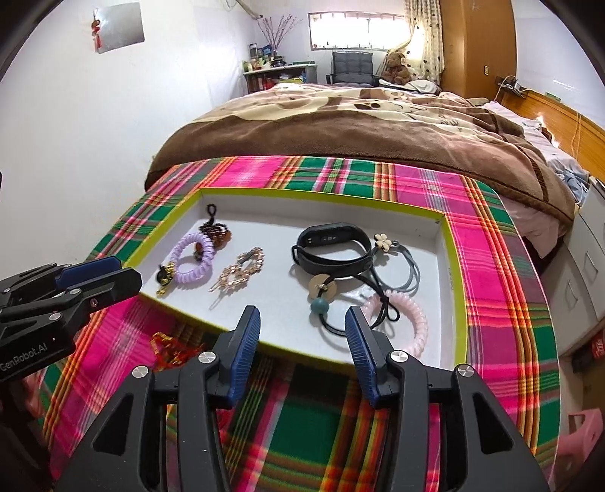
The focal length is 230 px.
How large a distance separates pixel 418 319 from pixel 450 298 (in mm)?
31

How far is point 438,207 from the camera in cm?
24.6

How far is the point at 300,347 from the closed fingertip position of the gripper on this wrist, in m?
0.035

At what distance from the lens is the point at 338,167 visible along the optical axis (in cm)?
32.6

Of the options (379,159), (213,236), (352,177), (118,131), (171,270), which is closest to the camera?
(171,270)

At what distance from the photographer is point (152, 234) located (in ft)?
0.678

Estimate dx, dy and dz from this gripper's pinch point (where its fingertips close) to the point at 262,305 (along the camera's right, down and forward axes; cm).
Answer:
(-3.0, 0.4, 4.8)

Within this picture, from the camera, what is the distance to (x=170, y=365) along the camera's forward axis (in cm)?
13.5

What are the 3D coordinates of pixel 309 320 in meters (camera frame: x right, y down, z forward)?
(0.006, 0.048, 0.165)

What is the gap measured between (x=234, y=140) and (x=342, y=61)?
2.272 m

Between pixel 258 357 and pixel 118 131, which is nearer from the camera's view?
pixel 258 357

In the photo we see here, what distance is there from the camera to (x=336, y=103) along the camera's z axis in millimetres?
864

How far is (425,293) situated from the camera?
16.9 centimetres

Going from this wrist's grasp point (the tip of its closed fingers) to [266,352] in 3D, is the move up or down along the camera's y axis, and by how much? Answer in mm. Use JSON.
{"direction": "down", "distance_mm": 28}

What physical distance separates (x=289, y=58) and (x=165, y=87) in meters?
1.665

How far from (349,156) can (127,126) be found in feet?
4.638

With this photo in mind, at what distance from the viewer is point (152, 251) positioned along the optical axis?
20.9 cm

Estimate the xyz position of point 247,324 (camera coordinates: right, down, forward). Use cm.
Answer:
(-2.5, 3.3, 10.3)

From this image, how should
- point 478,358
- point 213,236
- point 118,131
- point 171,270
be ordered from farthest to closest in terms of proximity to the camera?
point 118,131 > point 213,236 > point 171,270 > point 478,358

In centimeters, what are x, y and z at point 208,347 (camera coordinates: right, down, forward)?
(-7.0, 7.1, 15.6)

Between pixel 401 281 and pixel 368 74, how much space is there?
2.698 metres

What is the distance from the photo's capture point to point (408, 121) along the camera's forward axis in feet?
2.285

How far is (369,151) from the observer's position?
0.579 m

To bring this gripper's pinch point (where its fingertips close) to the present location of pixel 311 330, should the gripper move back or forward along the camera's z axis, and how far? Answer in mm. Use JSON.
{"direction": "forward", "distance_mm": 30}

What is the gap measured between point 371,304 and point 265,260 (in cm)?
10.2

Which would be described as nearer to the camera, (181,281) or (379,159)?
(181,281)

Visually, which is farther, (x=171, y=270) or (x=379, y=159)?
(x=379, y=159)
